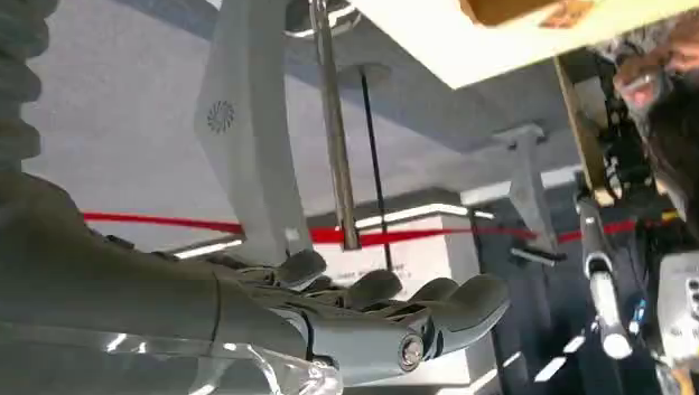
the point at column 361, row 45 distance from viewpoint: 7.0 feet
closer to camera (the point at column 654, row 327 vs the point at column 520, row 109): the point at column 654, row 327
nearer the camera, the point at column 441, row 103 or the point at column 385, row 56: the point at column 385, row 56
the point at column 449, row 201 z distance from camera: 18.5 feet
